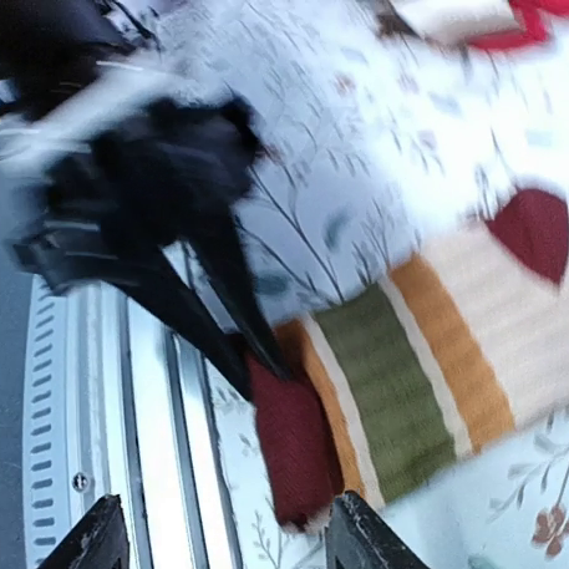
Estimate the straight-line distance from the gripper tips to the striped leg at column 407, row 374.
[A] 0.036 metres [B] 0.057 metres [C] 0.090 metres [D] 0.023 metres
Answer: C
